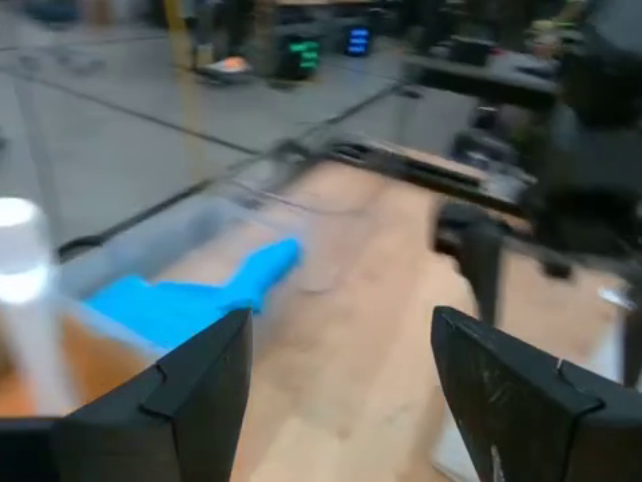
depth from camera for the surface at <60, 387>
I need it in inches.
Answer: 9.4
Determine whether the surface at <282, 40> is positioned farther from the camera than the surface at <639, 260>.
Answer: Yes.
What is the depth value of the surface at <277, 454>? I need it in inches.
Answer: 12.2
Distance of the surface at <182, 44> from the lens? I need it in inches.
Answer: 194.1
